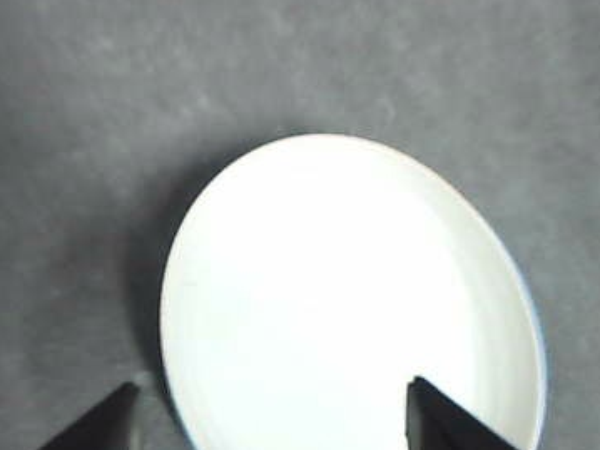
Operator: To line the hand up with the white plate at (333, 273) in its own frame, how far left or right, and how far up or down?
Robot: right by 1.1 in, down by 3.6 in
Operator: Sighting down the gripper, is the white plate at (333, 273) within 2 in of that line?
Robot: no
